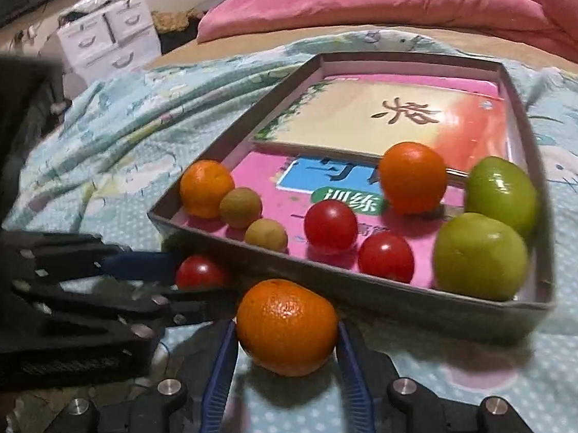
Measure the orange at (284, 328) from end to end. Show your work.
Real span ≈ 4.1 cm
Edges: (238, 305), (332, 352)
Span in the image = √((332 - 238)² + (352 - 305)²) = 105 px
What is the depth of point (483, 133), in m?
0.196
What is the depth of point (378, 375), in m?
0.083
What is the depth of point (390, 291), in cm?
11.9
